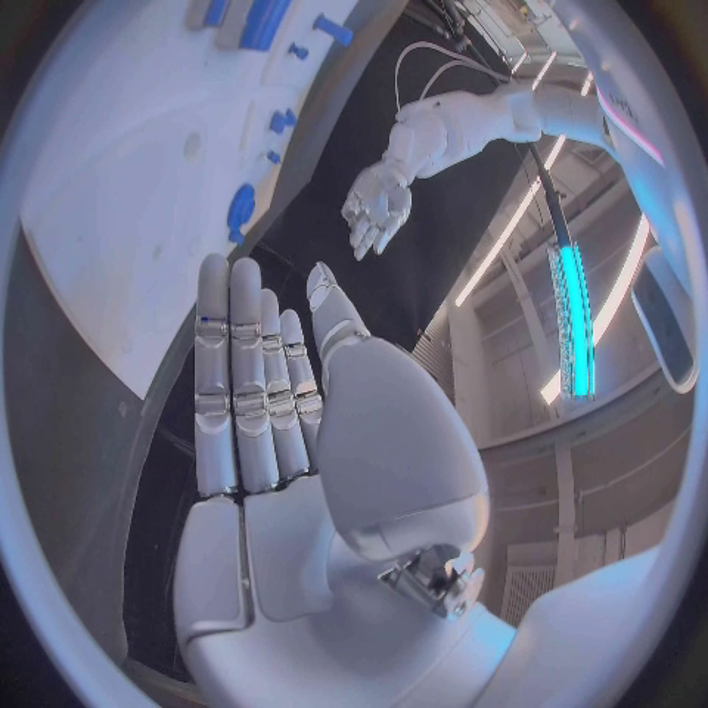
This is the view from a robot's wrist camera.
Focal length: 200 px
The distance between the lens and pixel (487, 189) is 738 mm.
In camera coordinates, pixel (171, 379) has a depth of 277 mm.
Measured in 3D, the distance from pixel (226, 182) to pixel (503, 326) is 3157 mm.
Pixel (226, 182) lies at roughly 208 mm from the camera.
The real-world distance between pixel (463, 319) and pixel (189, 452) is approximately 2816 mm.
